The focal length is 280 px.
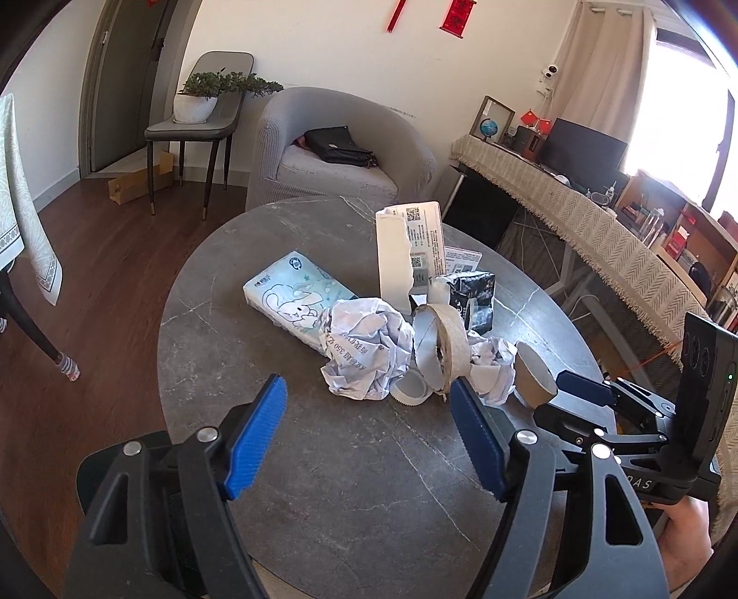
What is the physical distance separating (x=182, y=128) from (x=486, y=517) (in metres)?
1.409

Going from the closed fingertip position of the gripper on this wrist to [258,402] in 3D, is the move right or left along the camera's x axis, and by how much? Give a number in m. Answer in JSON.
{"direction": "left", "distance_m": 0.038}

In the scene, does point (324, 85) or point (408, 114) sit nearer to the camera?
point (324, 85)

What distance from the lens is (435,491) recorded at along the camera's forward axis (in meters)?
0.129

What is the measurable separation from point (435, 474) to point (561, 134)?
1890mm

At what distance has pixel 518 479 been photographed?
0.056 metres

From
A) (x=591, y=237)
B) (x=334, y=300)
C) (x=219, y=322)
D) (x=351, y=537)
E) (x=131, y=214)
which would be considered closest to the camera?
(x=351, y=537)

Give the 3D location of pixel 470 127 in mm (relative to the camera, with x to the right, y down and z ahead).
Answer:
(636, -1089, 1404)

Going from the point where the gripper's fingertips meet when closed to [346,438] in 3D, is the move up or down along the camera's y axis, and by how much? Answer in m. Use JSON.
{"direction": "down", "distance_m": 0.037}

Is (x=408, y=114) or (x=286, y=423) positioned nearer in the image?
(x=286, y=423)

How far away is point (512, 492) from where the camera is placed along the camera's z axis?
54mm

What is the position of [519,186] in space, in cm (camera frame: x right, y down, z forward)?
(67.0, -52.2, 103.1)

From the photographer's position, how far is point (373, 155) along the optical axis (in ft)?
3.838

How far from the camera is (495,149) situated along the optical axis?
1.178 meters

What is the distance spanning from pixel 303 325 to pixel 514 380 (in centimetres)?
17.4

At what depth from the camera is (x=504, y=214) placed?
1.522 metres

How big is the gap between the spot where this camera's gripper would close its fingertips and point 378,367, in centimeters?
1.9

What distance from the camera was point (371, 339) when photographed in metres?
0.148

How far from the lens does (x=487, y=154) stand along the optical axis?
1.235 m

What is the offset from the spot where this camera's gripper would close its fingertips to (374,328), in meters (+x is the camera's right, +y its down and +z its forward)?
(0.004, -0.023, 0.018)

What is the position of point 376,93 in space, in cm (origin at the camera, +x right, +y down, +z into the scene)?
(5.3, -115.9, 123.0)

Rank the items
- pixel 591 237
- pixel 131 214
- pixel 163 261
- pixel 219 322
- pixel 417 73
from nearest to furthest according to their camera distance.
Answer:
pixel 219 322, pixel 591 237, pixel 163 261, pixel 131 214, pixel 417 73

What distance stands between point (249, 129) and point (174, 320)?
1.546m

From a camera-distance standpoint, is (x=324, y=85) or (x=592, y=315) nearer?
(x=592, y=315)

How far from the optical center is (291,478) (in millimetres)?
115

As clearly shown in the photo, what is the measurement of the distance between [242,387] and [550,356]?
0.977 ft

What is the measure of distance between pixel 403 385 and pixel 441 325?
4.8cm
